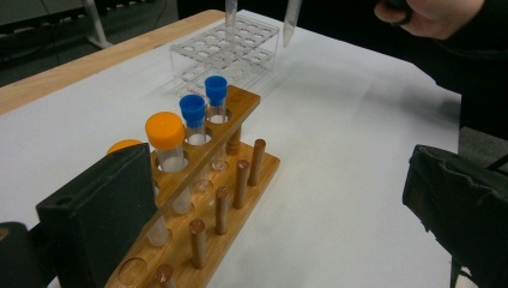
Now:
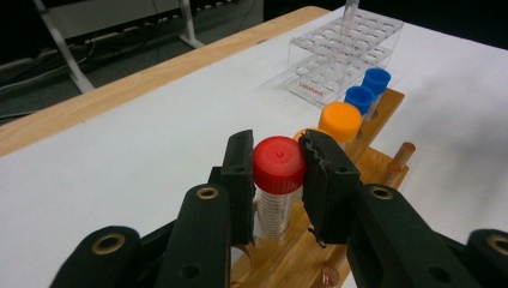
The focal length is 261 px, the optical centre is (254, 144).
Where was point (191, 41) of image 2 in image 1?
[101, 44]
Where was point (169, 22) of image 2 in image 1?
[73, 22]
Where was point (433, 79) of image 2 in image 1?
[312, 77]
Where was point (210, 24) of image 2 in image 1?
[123, 25]
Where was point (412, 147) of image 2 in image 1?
[264, 143]
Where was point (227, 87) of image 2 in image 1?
[114, 96]
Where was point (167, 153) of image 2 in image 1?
[37, 173]
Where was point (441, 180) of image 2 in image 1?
[309, 167]
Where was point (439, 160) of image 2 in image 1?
[309, 149]
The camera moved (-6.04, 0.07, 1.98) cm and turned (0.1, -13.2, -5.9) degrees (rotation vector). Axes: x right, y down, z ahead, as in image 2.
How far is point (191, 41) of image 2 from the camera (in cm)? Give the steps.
Same point in image 1: (101, 44)
Lens distortion: small
Corrected for the turn = (101, 44) rotated by (-0.1, 13.2, 5.9) degrees = (183, 43)
Parallax in x = 183 - 191 = -8 px, too small to triangulate
Depth: about 177.6 cm
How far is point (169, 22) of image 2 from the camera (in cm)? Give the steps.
Same point in image 1: (73, 22)
Lens distortion: small
Corrected for the turn = (73, 22) rotated by (-0.1, 13.2, 5.9) degrees = (162, 23)
Parallax in x = 162 - 169 = -7 px, too small to triangulate
Depth: about 209.9 cm
